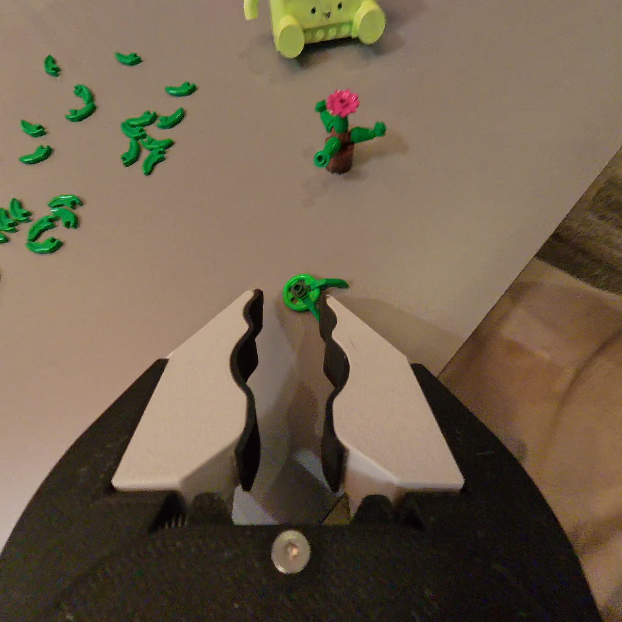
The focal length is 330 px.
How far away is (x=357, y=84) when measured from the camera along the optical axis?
0.213 m

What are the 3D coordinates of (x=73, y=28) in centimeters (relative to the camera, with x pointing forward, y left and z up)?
(23.9, 17.2, 20.3)

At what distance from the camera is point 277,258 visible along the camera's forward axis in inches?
6.75

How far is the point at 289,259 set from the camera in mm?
171

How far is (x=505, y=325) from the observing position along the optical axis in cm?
20.8

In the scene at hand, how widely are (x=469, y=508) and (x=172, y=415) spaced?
0.065 metres

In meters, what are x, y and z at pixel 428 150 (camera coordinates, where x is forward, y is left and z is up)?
(0.193, -0.066, 0.090)

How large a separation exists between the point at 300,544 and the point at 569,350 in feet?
0.714

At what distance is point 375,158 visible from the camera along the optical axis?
7.59 inches

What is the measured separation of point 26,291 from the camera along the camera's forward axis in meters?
0.167

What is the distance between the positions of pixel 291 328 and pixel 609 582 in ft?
0.640

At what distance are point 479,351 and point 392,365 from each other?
0.137 metres

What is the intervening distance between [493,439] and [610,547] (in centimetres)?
16.6

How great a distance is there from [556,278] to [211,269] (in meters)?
0.218

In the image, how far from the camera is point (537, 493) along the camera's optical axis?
62 millimetres

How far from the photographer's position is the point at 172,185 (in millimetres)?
189

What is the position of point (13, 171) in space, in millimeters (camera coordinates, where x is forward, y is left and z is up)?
(195, 181, 85)

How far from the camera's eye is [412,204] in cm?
18.1
